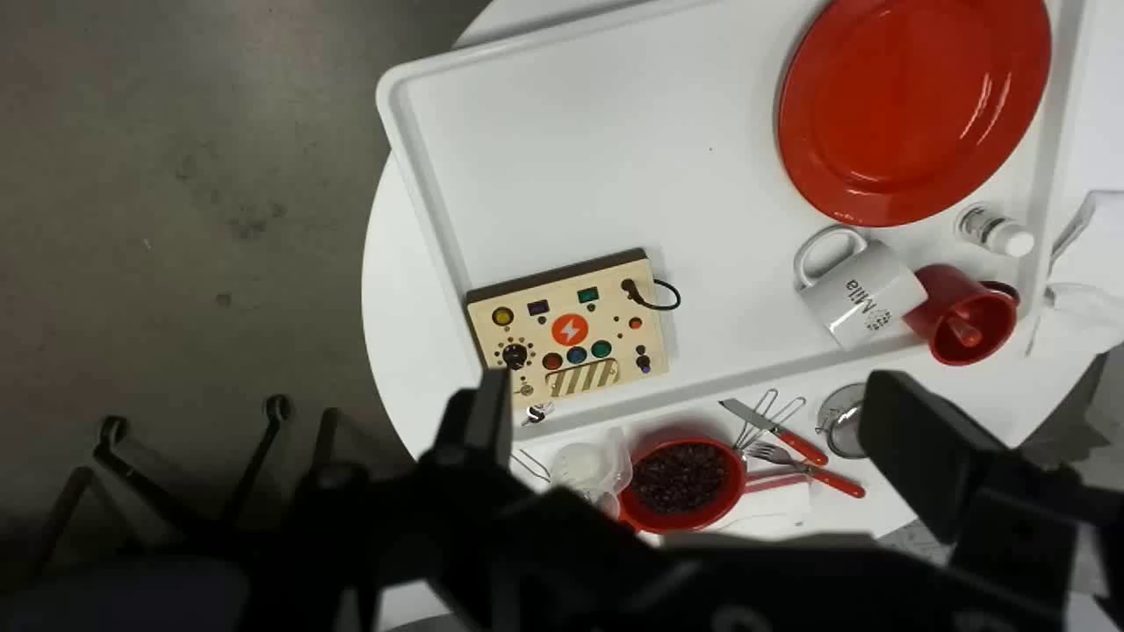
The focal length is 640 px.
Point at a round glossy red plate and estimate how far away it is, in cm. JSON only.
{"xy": [915, 82], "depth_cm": 61.8}
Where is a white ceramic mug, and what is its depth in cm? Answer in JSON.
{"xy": [868, 290], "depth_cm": 65.0}
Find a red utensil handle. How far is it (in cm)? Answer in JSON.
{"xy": [790, 437], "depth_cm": 83.7}
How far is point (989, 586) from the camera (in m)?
0.079
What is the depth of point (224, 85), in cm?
129.9
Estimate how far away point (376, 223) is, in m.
0.642
